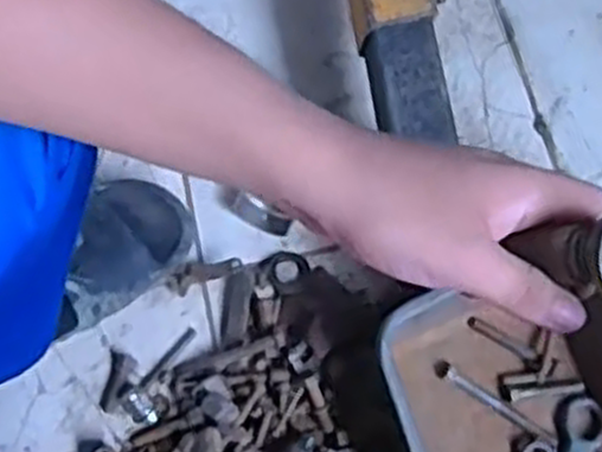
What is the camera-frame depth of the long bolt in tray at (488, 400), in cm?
89.5
